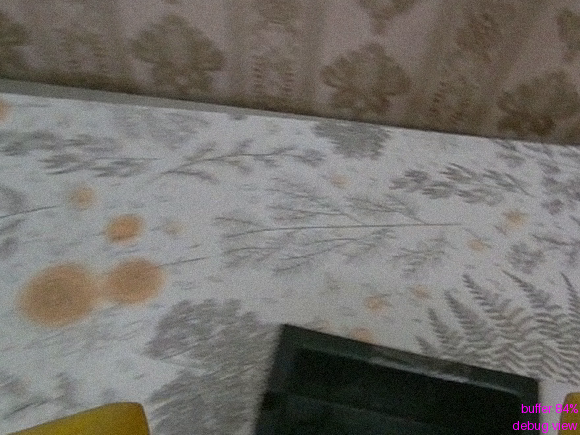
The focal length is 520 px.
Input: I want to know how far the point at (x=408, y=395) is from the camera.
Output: 0.245 m
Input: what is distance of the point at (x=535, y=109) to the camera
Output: 0.400 m
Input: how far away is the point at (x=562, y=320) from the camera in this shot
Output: 0.319 m
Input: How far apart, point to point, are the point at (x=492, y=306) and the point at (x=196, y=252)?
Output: 0.194 m
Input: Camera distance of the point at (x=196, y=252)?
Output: 0.331 m
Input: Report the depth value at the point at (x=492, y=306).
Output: 0.322 m
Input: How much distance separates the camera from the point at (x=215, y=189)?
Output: 0.359 m
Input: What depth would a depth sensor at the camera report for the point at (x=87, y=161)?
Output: 0.365 m
